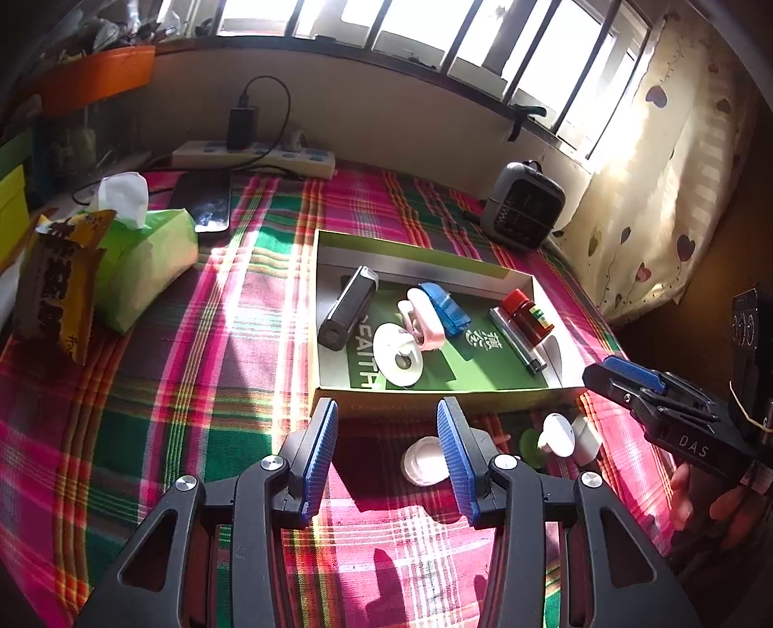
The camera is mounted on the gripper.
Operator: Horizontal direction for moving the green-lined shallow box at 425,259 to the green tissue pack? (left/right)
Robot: left
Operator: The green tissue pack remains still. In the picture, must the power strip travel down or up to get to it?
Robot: down
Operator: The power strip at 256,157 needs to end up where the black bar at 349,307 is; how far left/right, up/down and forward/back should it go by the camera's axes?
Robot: 6.2 in right; 9.0 in down; 5.9 in back
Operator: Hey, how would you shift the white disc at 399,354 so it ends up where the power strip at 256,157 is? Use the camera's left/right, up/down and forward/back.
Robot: 7.5 in left; 10.2 in up; 6.0 in forward
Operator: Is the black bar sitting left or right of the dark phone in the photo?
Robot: right
